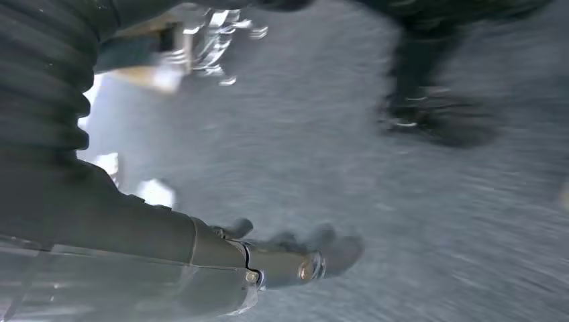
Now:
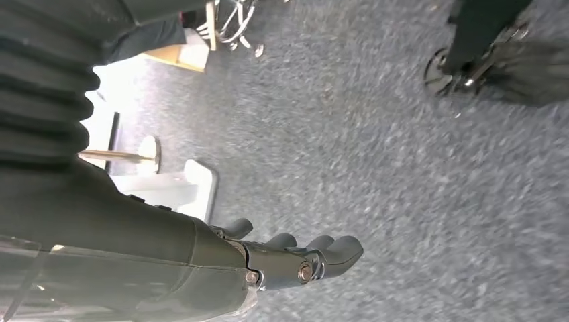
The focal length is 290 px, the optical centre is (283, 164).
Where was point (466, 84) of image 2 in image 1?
[409, 125]
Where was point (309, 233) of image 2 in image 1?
hidden
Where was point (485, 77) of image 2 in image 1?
[423, 121]
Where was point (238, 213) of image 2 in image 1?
hidden
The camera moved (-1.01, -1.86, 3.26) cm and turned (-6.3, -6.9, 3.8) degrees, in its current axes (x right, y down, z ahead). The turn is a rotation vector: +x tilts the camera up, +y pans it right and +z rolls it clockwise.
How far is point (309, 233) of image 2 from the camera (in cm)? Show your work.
Same point in image 1: hidden, so can't triangulate
Estimated depth ≈ 81.6 cm
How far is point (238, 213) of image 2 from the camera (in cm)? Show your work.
Same point in image 1: hidden, so can't triangulate
Estimated depth ≈ 110.8 cm
